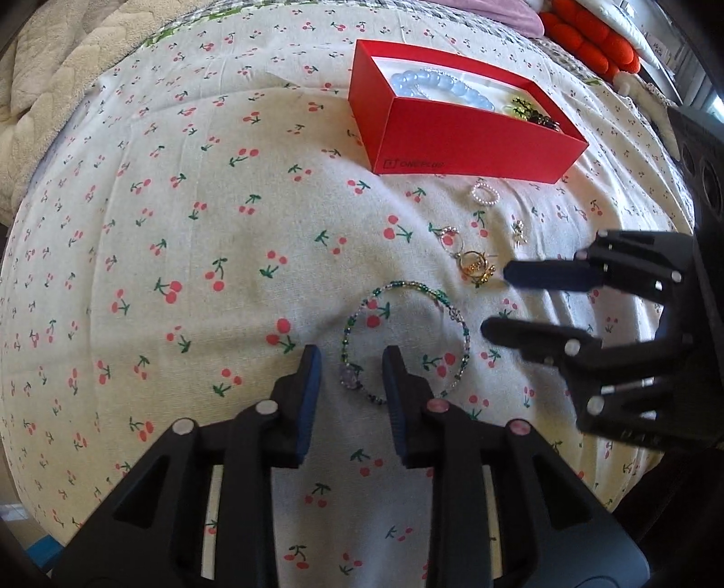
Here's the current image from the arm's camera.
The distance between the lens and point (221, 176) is 5.7 inches.
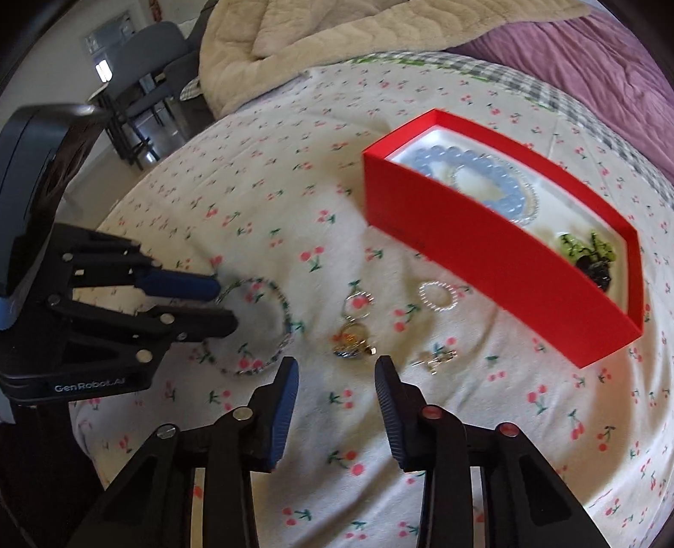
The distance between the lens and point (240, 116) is 14.4 inches.
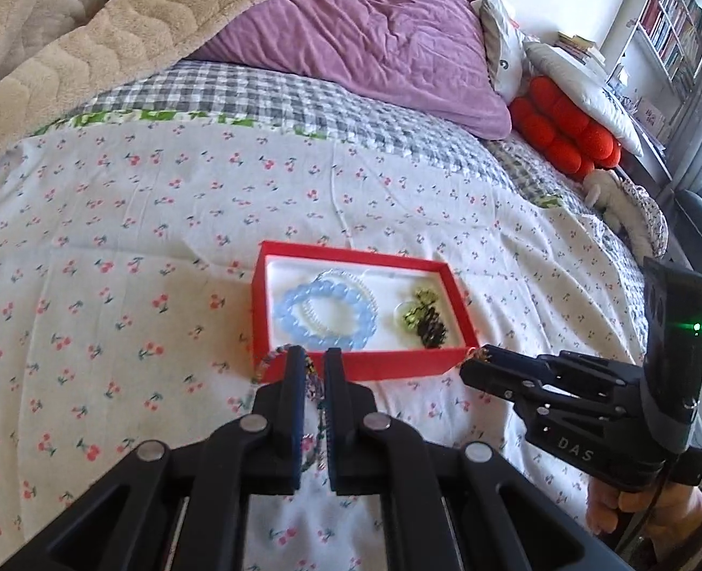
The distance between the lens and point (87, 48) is 10.9 inches.
